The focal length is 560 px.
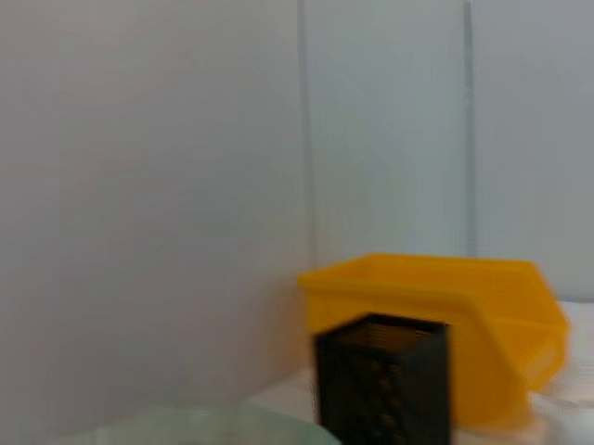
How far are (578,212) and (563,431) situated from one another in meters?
0.464

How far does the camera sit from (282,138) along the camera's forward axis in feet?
1.956

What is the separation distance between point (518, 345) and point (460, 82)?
493mm

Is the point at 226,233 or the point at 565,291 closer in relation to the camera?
the point at 226,233

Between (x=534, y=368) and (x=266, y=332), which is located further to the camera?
(x=266, y=332)

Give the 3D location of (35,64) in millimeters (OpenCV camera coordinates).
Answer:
(-179, -113, 401)

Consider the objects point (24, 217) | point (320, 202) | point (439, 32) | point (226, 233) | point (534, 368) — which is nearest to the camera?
point (24, 217)

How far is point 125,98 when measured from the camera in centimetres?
45.5

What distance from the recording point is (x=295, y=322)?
622 mm

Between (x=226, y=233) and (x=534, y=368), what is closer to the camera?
(x=534, y=368)

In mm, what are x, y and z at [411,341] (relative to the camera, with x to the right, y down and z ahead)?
(90, 87, 421)

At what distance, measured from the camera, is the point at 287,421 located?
404 mm

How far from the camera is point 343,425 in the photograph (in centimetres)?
38.8

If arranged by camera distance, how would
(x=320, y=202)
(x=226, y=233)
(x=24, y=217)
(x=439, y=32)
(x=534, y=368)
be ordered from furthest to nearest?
(x=439, y=32), (x=320, y=202), (x=226, y=233), (x=534, y=368), (x=24, y=217)

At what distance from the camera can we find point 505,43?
87.3cm

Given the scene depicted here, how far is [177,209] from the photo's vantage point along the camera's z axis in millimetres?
497

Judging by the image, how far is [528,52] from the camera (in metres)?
0.853

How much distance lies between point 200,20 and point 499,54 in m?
0.554

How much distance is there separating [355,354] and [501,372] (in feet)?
0.462

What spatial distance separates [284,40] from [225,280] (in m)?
0.258

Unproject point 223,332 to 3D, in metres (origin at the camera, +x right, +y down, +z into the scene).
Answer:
(-0.065, 0.103, 0.543)

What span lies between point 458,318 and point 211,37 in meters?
0.328

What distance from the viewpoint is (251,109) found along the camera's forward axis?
0.559m
